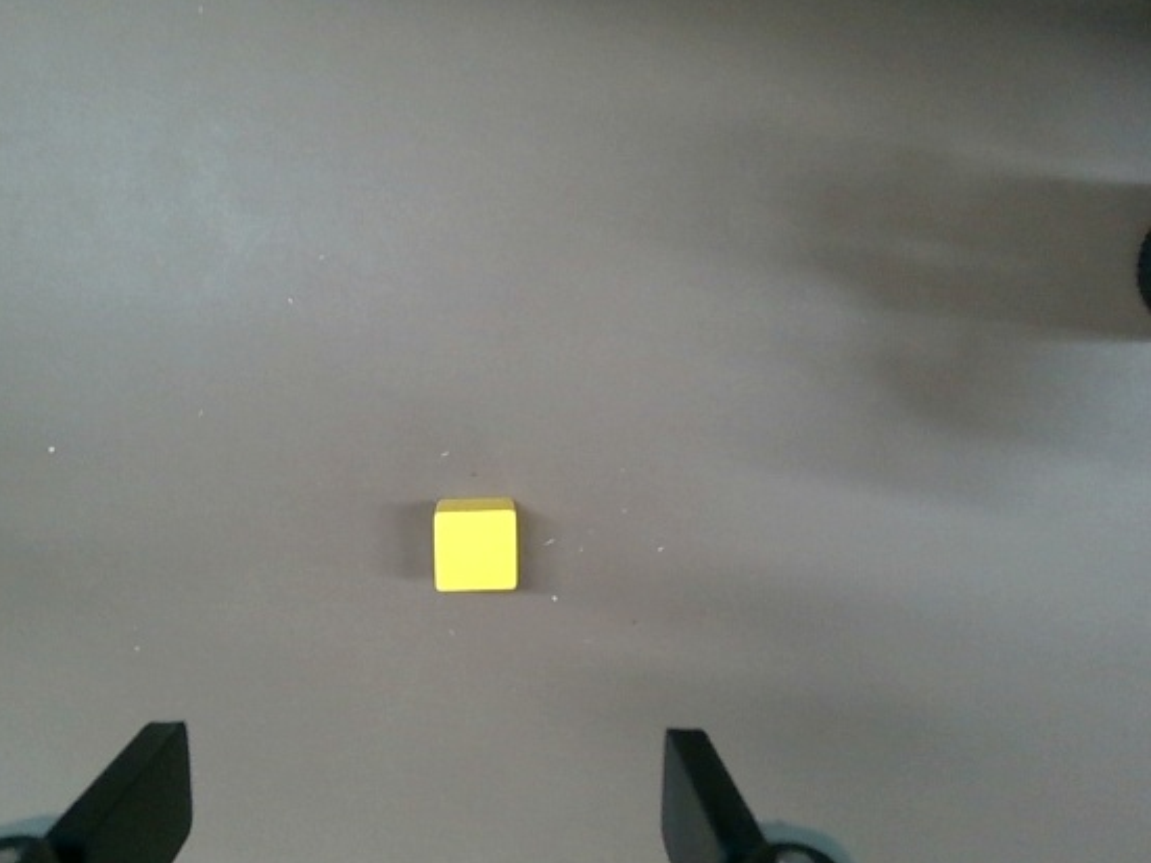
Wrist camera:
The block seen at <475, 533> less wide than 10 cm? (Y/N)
Y

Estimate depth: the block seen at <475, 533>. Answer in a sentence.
In this image, the depth of the block seen at <475, 533> is roughly 0.488 m.

